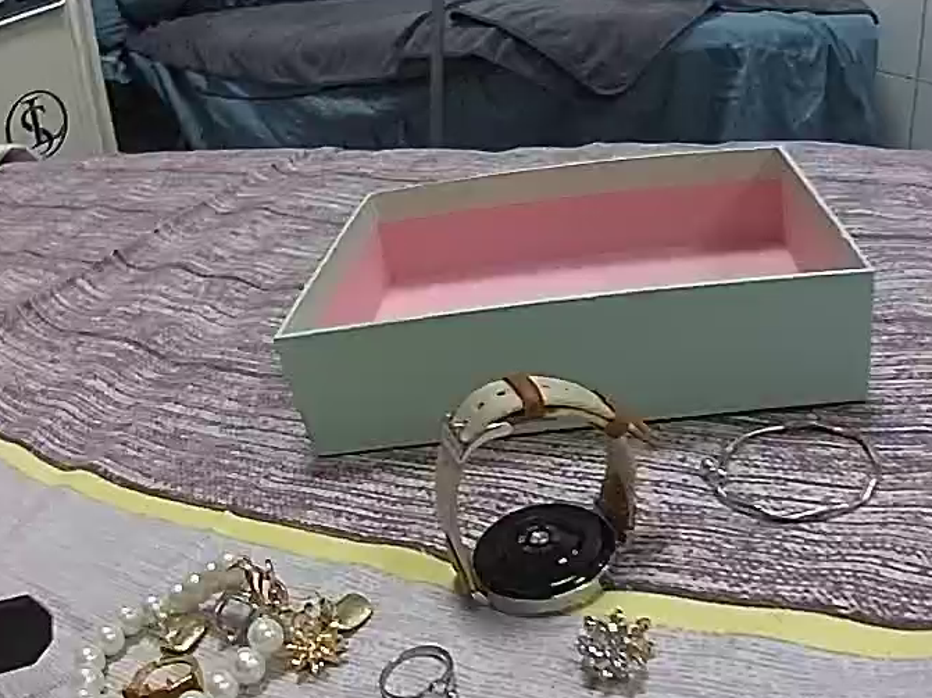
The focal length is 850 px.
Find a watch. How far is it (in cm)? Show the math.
Pixel: (547, 558)
Endpoints: (520, 615), (550, 377)
Size in the image = sqrt((550 - 520)^2 + (615 - 377)^2) = 240 px
Actual size ≈ 6.2 cm
Depth = focal length * actual size / size in the image = 850 * 6.2 / 240 = 22.0 cm
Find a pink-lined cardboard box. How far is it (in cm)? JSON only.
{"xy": [578, 251], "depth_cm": 40.2}
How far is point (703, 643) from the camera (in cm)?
20.6
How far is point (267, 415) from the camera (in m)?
0.326
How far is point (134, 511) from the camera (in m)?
0.282
